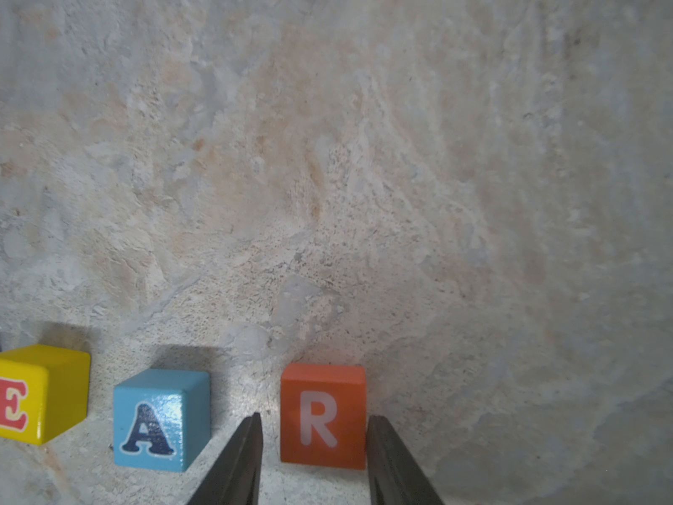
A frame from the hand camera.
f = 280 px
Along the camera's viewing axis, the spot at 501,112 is 111 millimeters out.
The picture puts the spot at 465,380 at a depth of 109 millimeters.
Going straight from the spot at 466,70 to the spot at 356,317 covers 95 millimeters.
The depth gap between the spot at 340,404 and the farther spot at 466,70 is 21 millimeters.
